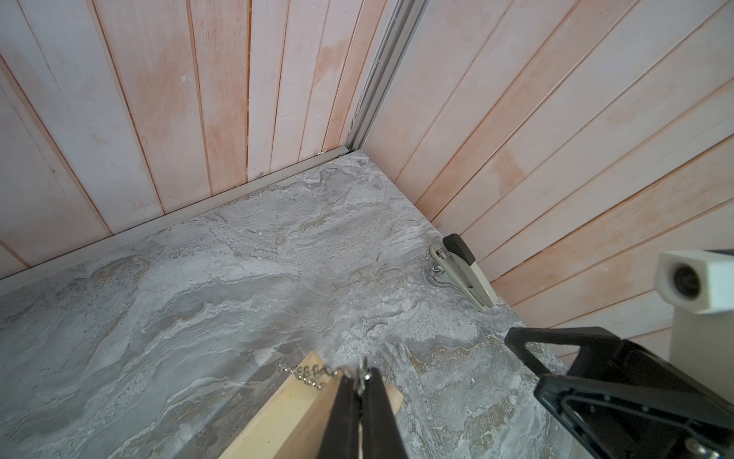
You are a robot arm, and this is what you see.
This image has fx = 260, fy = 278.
Input: Let me know the depth of pixel (363, 196). (Unit: centimetres)
Output: 53.3
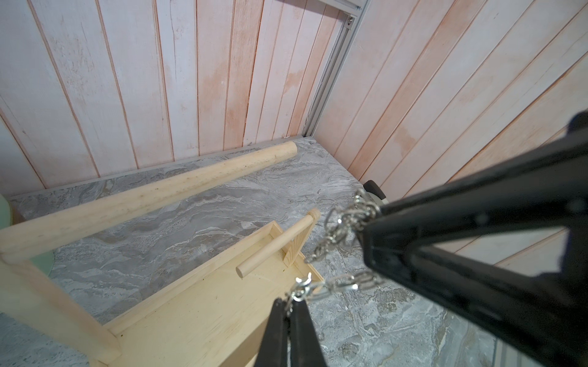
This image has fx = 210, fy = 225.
Input: Let me know the depth of pixel (203, 33). (Unit: centimetres)
Output: 38.1
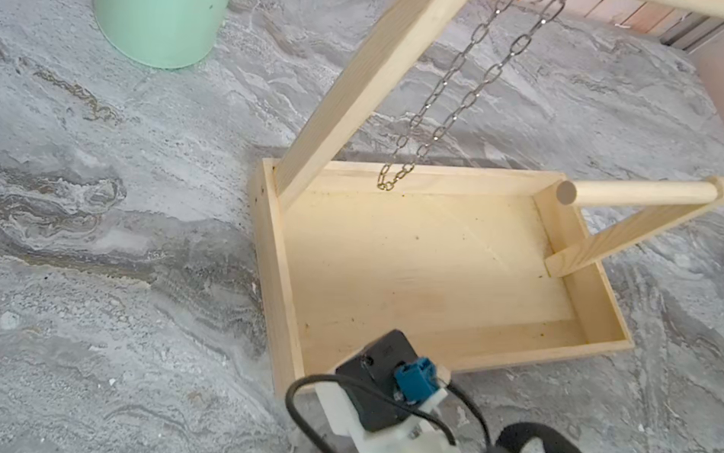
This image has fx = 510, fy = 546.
Input: Let me know the depth of pixel (478, 393). (Unit: centimetres)
Output: 42.1
